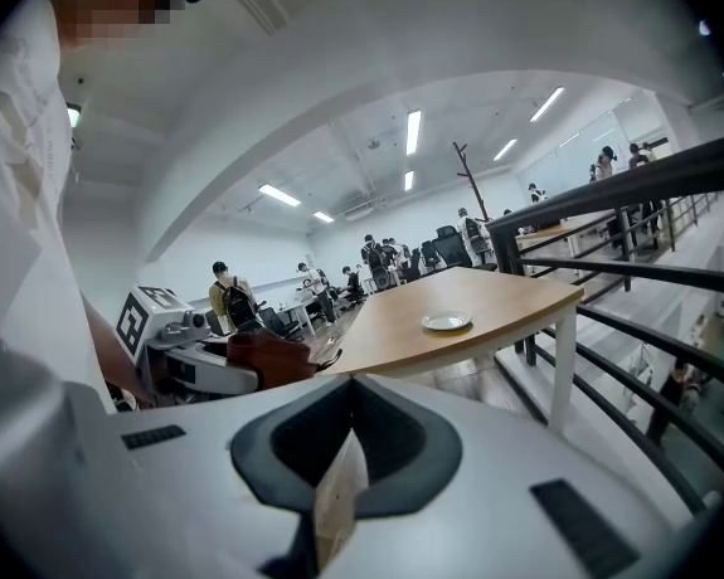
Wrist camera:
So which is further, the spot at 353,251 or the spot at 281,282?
The spot at 353,251 lies farther out.
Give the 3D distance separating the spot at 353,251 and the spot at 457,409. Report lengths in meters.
About 5.43 m.
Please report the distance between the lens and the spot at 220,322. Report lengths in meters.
I'd say 2.40 m.
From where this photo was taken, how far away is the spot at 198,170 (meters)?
Somewhere near 1.11 m.
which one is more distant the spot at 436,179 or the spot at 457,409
The spot at 436,179 is the farther one.
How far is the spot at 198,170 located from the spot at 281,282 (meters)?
It's about 3.37 m.
